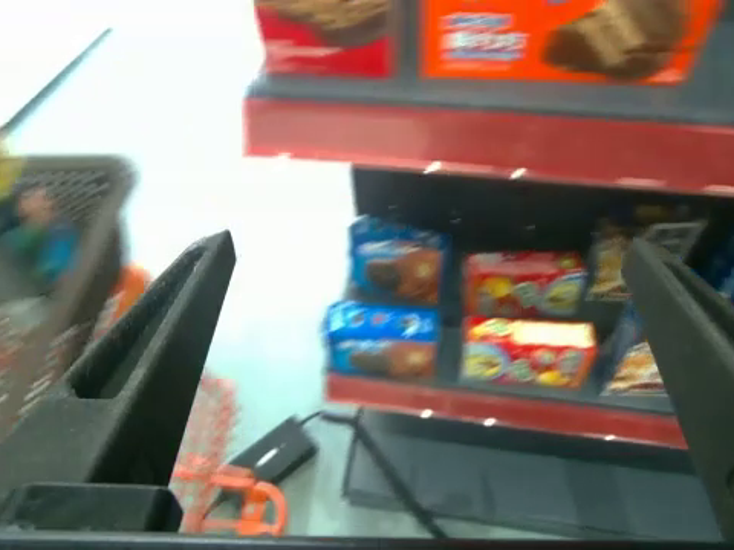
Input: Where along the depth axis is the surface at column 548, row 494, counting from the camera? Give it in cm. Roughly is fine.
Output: About 91 centimeters
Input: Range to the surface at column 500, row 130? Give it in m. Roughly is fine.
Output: About 0.32 meters
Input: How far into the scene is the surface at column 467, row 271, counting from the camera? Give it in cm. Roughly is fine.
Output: About 65 centimeters
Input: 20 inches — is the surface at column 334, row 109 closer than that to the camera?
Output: Yes
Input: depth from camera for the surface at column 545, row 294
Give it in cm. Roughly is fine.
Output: About 64 centimeters
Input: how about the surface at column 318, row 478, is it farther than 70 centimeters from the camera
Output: Yes
